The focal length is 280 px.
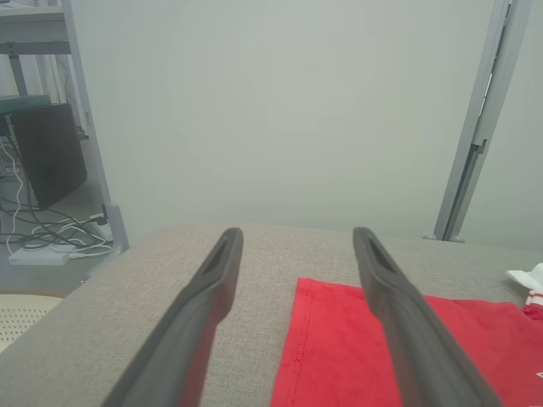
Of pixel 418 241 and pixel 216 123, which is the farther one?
pixel 216 123

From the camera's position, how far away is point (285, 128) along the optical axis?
0.684 metres

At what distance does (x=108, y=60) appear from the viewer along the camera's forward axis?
2.368ft

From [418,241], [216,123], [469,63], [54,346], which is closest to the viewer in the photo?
[54,346]

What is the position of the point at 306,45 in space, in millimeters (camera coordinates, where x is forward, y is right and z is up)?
(611, 78, 344)

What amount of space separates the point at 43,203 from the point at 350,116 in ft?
4.902

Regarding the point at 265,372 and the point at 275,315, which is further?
the point at 275,315

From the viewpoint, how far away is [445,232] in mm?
698

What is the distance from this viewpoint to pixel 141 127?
767 millimetres

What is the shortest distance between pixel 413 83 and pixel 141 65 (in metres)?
0.634

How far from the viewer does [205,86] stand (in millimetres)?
692

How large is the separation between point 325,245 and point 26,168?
57.24 inches

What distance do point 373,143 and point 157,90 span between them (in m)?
0.540

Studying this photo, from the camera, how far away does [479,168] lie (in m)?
0.615

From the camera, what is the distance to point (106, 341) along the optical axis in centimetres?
26.0

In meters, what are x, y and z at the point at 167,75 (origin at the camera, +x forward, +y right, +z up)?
(0.704, -0.246, 0.305)

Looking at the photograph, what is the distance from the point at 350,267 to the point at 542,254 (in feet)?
1.083

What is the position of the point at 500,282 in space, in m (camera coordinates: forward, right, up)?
(0.305, 0.283, -0.098)

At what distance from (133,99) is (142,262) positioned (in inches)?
20.70

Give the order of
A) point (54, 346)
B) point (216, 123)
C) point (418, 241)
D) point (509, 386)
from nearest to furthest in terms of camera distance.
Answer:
point (509, 386), point (54, 346), point (418, 241), point (216, 123)

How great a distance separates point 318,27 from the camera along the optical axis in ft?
1.948

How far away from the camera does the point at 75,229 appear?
120.5cm

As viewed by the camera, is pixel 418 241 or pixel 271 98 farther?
pixel 271 98
